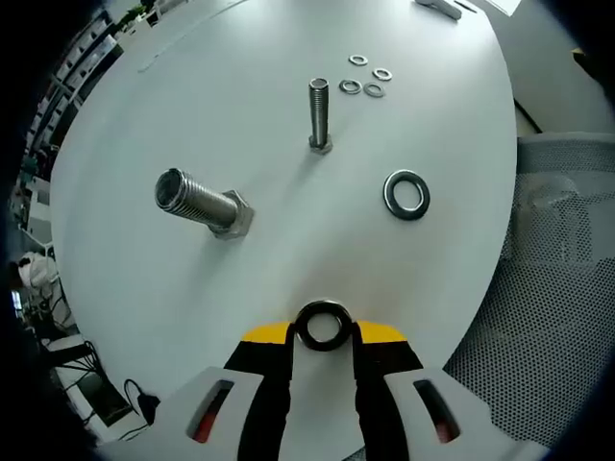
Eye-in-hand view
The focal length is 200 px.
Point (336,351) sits 13 centimeters from the camera.
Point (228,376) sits 5 centimeters from the camera.
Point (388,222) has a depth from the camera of 14 centimeters.
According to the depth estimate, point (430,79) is 15 centimeters from the camera.
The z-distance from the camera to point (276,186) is 14 centimeters.
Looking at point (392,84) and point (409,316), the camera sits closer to point (409,316).
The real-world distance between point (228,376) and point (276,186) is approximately 12 centimeters.
